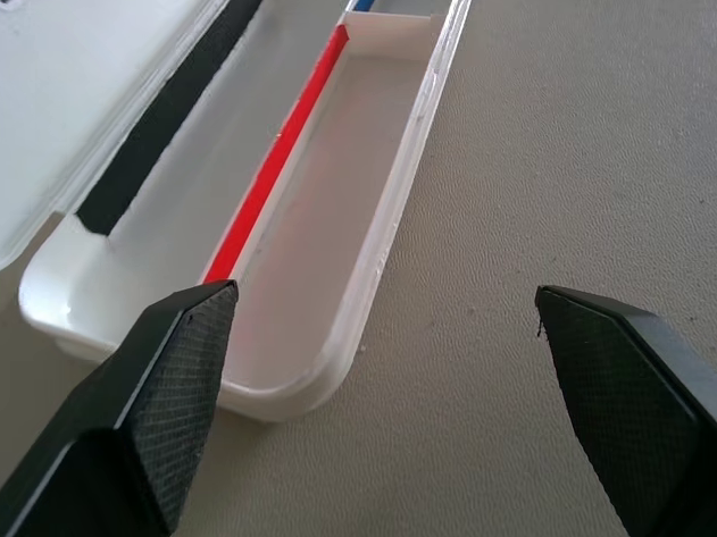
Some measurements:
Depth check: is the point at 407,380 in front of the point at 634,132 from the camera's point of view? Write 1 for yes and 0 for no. 1
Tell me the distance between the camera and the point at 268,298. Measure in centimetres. 14.0 centimetres.
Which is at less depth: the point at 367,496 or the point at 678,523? The point at 678,523.
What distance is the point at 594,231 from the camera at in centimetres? 13.1 centimetres.
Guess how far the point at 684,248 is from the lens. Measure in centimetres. 12.4 centimetres.
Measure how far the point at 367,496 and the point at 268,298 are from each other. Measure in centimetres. 6.4 centimetres.
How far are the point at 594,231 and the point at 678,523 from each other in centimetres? 8.8 centimetres.
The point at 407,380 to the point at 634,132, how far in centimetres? 11.2 centimetres.
